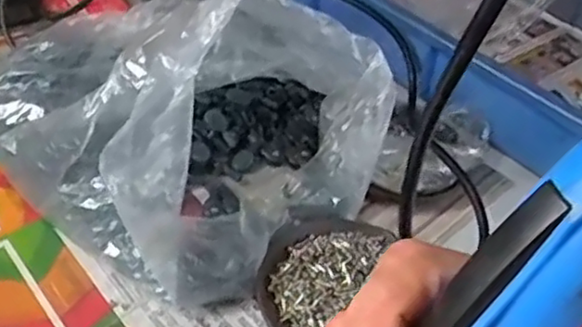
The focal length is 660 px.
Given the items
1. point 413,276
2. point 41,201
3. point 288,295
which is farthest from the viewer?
point 41,201

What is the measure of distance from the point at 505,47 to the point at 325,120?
0.290m

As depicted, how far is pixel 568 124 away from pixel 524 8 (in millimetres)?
334

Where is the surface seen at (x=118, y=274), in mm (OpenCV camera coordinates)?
(-107, 68, 413)

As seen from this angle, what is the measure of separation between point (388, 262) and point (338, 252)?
0.818 ft

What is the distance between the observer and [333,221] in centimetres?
45.4

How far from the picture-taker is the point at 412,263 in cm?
17.6

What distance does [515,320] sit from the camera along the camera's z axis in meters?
0.152

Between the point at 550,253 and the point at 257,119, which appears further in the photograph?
the point at 257,119

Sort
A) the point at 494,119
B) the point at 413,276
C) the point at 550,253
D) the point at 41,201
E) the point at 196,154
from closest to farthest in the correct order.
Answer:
1. the point at 550,253
2. the point at 413,276
3. the point at 41,201
4. the point at 196,154
5. the point at 494,119

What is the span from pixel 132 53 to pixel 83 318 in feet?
0.545

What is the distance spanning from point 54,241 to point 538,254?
35.3cm

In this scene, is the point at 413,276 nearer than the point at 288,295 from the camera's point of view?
Yes

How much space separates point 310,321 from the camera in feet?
1.260

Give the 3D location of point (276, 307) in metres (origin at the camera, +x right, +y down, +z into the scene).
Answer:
(-0.008, 0.084, 0.394)

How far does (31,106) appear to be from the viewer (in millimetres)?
472

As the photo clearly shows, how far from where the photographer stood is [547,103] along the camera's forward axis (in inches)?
19.29

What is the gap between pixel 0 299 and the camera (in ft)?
1.296

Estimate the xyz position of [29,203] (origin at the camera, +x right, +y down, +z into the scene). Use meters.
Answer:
(-0.176, 0.026, 0.447)

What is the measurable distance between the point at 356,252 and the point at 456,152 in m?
0.126

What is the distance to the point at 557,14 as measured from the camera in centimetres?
75.3

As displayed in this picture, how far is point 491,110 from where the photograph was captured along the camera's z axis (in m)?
0.555

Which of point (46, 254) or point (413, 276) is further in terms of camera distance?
point (46, 254)
